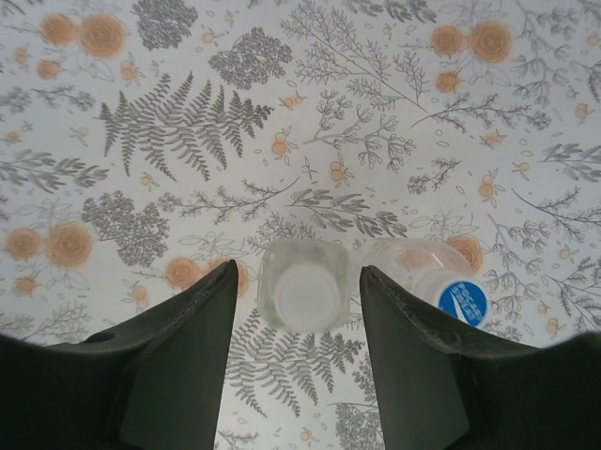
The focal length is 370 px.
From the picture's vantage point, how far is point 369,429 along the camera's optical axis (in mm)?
335

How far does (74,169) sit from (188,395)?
12.68 inches

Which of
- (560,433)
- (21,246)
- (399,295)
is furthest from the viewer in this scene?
(21,246)

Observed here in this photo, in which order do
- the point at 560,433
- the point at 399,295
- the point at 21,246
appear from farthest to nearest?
the point at 21,246, the point at 399,295, the point at 560,433

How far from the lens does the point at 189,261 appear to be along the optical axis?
0.335 m

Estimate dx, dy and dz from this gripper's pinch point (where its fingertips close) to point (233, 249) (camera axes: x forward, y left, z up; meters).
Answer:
(0.187, 0.061, -0.005)

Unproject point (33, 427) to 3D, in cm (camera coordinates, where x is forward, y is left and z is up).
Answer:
(4.2, 3.1, -2.3)

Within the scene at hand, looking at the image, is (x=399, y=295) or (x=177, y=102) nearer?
(x=399, y=295)

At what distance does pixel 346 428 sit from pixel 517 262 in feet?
0.722

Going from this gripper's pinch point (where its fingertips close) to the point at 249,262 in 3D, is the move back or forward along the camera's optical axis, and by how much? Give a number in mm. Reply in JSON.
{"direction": "forward", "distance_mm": 187}

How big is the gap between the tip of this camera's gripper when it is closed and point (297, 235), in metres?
0.188

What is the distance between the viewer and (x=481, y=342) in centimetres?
7.1

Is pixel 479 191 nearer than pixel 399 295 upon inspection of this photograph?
No

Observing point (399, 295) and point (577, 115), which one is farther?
point (577, 115)

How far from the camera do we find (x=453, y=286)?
17.7cm

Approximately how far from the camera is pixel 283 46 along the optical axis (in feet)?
1.116

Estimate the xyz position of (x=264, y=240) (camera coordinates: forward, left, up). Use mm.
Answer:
(337, 35, -15)

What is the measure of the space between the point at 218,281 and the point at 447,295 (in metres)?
0.114

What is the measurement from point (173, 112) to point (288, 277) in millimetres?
232

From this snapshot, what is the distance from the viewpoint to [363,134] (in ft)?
1.115

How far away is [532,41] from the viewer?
34.4 cm

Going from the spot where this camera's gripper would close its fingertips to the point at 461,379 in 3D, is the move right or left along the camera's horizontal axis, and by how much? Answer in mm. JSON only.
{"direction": "right", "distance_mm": 26}

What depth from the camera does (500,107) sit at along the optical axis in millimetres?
342

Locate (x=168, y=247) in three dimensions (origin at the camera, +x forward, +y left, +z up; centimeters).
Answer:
(33.5, 12.2, -2.1)

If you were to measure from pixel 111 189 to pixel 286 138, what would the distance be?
0.549 feet

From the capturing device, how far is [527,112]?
1.123ft

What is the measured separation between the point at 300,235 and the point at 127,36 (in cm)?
24.5
